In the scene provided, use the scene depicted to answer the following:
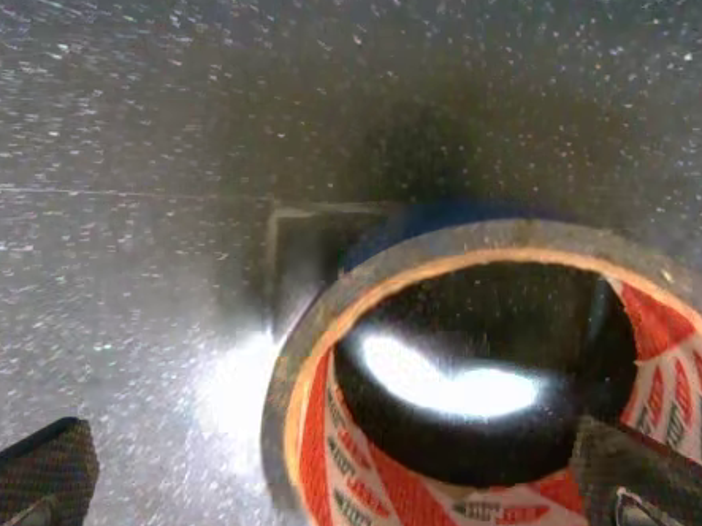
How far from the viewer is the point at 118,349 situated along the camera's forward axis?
0.523 ft

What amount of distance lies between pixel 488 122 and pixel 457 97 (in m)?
0.010

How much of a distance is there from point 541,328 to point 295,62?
3.78 inches

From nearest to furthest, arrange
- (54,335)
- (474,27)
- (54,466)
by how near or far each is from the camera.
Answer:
(54,466), (474,27), (54,335)

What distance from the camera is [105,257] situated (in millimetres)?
154

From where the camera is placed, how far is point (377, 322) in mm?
145

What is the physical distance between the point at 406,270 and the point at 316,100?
69 mm

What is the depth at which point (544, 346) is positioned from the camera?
14.0cm

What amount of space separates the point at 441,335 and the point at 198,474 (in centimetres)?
9.0

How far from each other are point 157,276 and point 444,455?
99mm

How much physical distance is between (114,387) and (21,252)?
5.1cm

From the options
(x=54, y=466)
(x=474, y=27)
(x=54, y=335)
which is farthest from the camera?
(x=54, y=335)

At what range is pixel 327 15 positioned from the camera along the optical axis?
134 mm

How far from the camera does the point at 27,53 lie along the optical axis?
14.6cm

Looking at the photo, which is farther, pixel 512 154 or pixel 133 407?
pixel 133 407

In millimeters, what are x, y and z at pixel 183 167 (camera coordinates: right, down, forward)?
(-48, -27, 146)

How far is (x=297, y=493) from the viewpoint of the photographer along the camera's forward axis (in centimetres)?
10.3

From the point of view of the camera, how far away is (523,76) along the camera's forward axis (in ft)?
0.428

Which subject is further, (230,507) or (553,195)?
(230,507)

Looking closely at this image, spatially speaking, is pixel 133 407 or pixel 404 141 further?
pixel 133 407

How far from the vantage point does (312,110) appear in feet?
0.455

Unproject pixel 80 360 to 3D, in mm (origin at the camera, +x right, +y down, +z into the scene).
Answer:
(-86, 31, 162)

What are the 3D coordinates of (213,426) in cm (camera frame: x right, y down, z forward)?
(-4.3, 5.1, 16.0)
